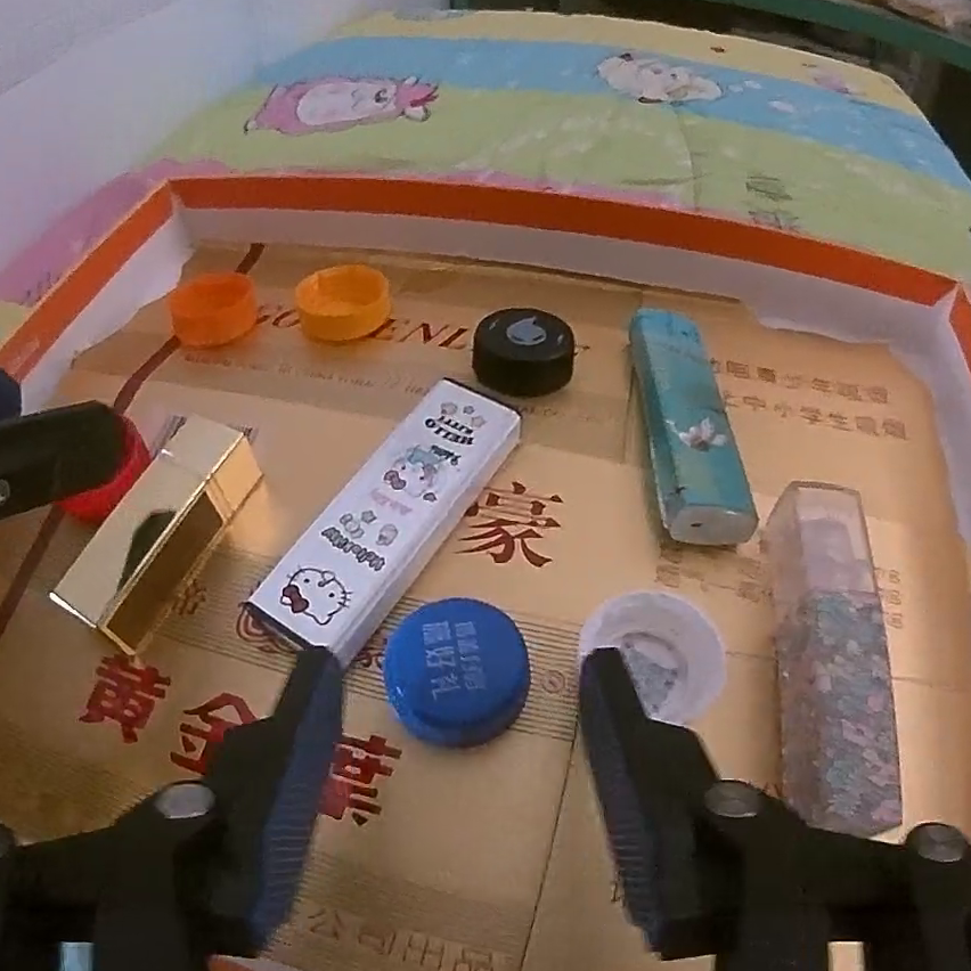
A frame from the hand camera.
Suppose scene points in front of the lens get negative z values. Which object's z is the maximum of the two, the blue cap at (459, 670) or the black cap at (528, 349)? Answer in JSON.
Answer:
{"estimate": "the blue cap"}
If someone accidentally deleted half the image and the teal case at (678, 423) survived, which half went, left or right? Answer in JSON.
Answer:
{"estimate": "left"}
